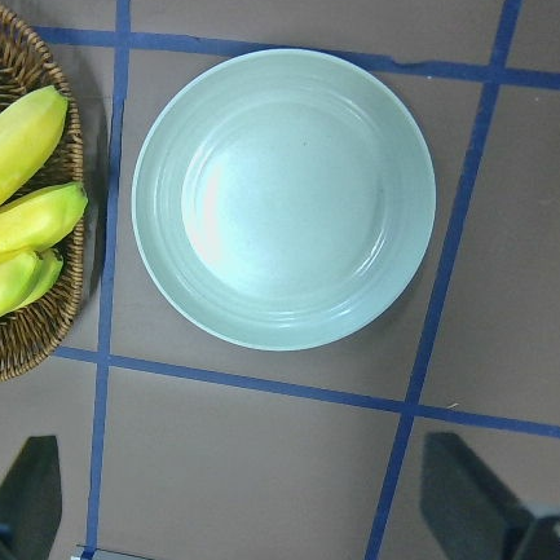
Q: Which way should I jog the tool to line it up with the plate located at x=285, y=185, left or right?
A. right B. left
A: A
Q: Report the plate's offset above or below the gripper's aim line in the gripper frame.
A. up: 0.062 metres B. down: 0.062 metres
A: A
Q: Still short of the plate after the jaws advance 0.6 metres straight ahead?
A. Yes B. No
A: B
